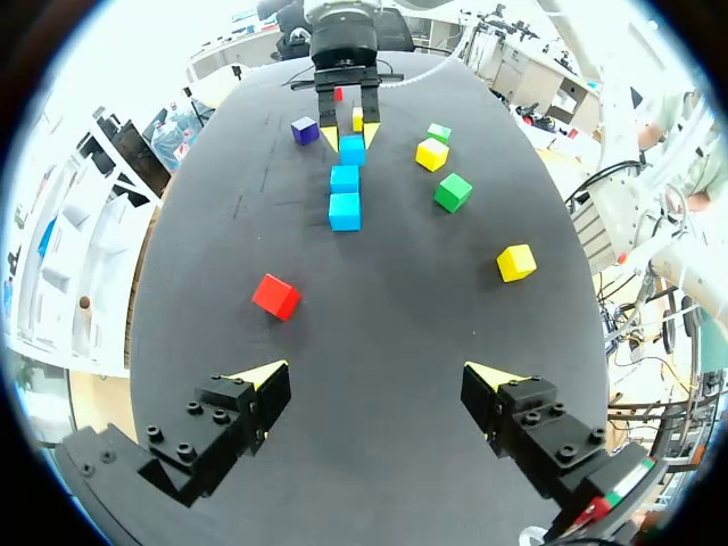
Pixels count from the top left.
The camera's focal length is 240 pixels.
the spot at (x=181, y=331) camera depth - 8 inches
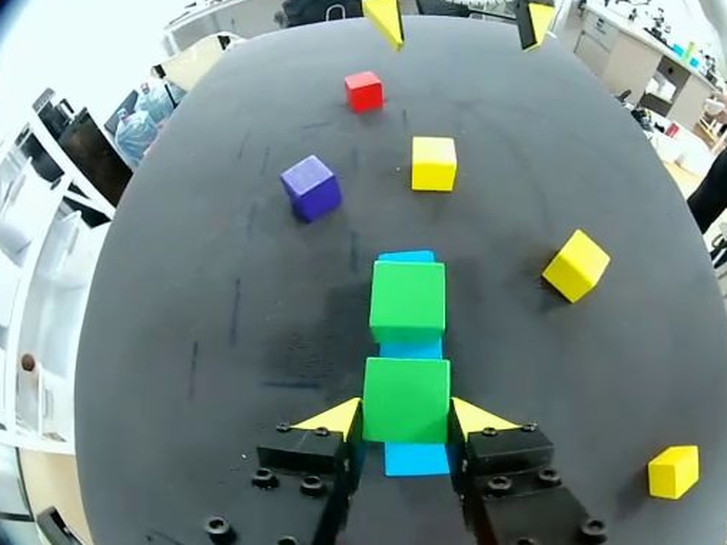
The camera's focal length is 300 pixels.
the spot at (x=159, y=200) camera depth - 10 inches
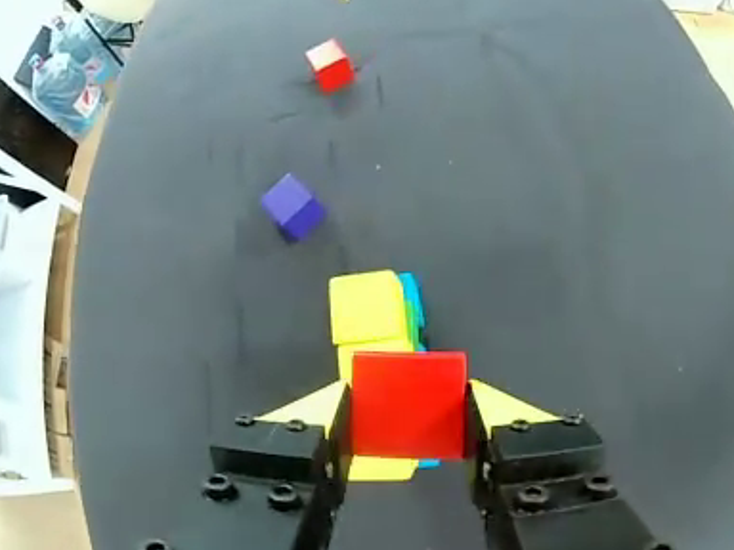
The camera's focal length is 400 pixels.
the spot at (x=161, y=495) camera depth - 10 inches
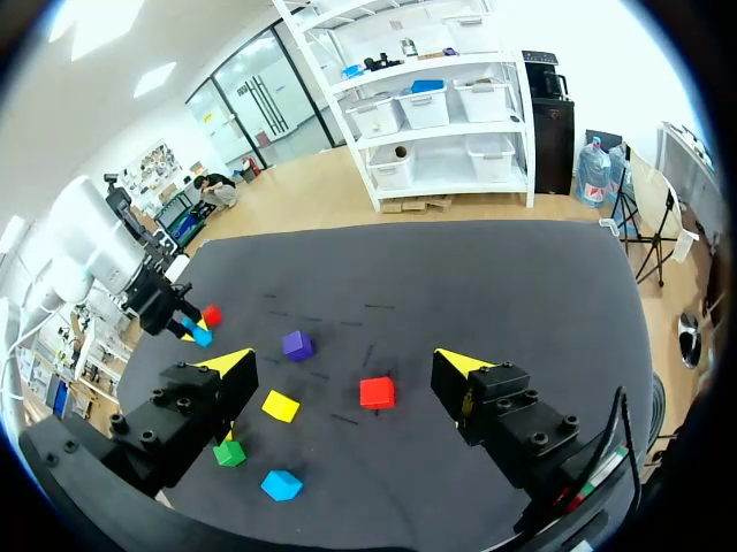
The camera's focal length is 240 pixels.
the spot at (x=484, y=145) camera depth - 50 inches
